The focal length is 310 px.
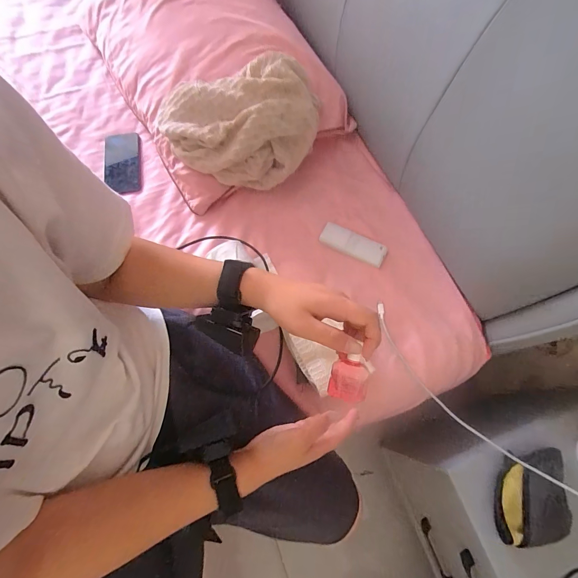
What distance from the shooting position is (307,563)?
80.7cm

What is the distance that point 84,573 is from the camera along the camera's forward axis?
26.9cm

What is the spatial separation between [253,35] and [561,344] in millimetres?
881

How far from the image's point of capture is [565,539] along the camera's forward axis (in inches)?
17.86

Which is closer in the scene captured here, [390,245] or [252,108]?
[252,108]

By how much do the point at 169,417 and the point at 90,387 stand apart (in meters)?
0.12

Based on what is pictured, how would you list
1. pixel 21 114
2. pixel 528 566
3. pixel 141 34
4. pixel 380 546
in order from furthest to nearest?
pixel 380 546, pixel 141 34, pixel 528 566, pixel 21 114

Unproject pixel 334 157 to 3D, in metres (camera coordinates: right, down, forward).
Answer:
(0.096, -0.280, 0.667)

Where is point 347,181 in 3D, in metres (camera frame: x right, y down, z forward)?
(0.122, -0.224, 0.653)

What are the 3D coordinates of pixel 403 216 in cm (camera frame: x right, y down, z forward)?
(22.4, -14.1, 61.1)

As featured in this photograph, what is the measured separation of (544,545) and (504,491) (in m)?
0.08

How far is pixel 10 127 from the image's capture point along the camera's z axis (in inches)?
7.70

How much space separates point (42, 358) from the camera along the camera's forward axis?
247mm

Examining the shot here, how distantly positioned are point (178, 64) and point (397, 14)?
0.59m

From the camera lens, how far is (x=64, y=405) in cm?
29.3

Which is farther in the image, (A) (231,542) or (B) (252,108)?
(A) (231,542)

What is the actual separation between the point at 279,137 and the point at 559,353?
0.72 meters

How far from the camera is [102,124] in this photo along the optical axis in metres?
0.71

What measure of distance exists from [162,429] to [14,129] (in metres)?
0.33

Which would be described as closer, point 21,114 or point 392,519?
point 21,114

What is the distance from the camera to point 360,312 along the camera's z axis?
11.79 inches

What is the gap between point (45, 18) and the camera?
0.84 meters

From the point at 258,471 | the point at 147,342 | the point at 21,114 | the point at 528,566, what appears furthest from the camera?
the point at 528,566
